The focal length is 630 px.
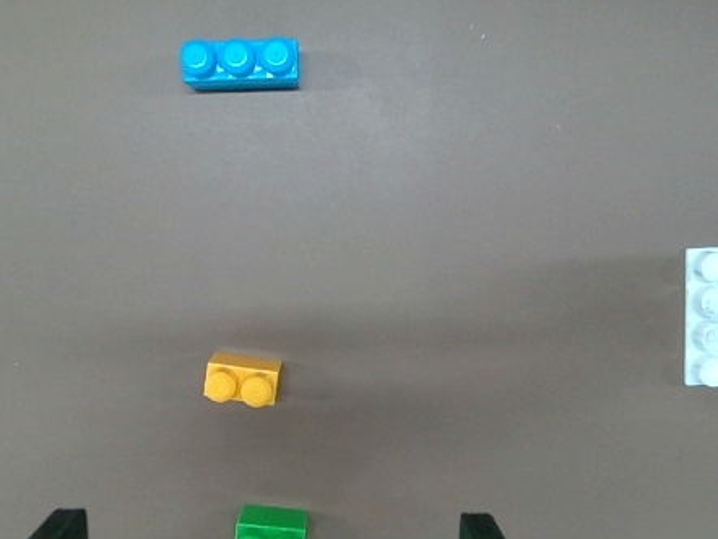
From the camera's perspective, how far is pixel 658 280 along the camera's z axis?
588mm

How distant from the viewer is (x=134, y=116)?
0.54 meters

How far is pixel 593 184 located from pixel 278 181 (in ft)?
0.92

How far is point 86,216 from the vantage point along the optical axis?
0.55 m

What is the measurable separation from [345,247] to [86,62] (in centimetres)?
27.7

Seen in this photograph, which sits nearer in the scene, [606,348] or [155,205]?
[155,205]

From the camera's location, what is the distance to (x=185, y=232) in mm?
558

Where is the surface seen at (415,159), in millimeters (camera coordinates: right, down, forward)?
(49, -96, 563)

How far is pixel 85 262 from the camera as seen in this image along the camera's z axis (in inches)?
21.87

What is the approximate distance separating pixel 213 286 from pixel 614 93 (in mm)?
392

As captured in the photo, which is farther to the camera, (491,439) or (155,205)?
(491,439)

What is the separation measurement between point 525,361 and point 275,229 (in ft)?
0.85

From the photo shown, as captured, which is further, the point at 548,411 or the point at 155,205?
the point at 548,411

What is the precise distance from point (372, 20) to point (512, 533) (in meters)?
0.49

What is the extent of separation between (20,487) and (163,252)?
27.1cm

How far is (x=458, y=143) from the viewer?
1.847 feet

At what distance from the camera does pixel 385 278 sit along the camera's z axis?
1.880ft

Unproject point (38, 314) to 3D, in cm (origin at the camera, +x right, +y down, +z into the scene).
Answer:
(-29.5, 4.1, 55.8)

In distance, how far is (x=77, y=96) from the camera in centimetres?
53.9

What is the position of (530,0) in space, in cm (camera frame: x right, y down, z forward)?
(14.5, -22.9, 55.2)

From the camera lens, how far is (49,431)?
22.49 inches
